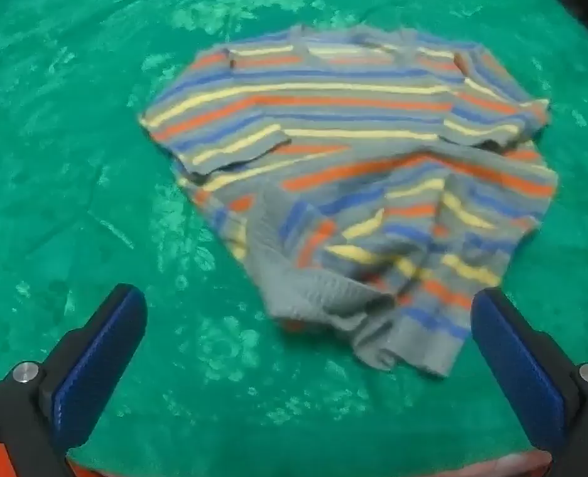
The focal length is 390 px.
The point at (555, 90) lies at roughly 36.1 cm from the camera.
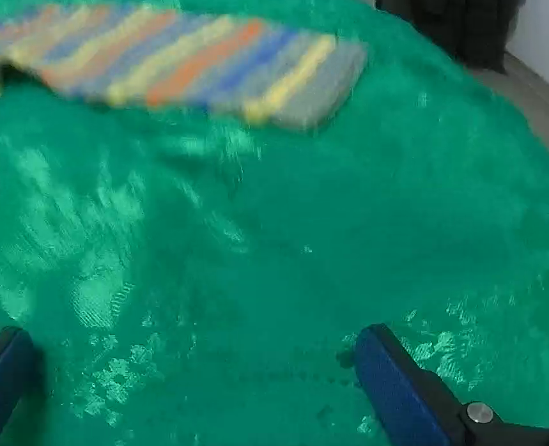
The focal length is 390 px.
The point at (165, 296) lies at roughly 12.5 cm from the camera.
